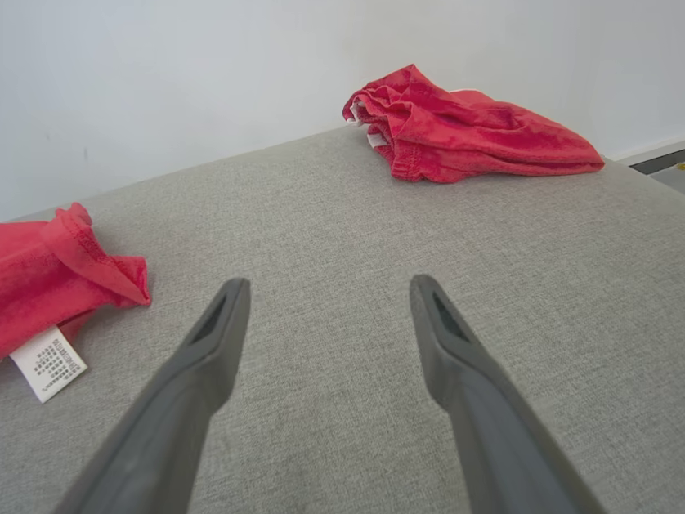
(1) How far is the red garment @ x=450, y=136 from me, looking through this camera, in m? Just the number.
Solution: 0.275
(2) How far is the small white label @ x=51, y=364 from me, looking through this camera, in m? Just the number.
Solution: 0.198
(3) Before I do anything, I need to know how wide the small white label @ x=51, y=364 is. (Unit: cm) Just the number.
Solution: 2.6
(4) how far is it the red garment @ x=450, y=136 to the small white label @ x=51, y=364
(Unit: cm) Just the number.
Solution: 27.4
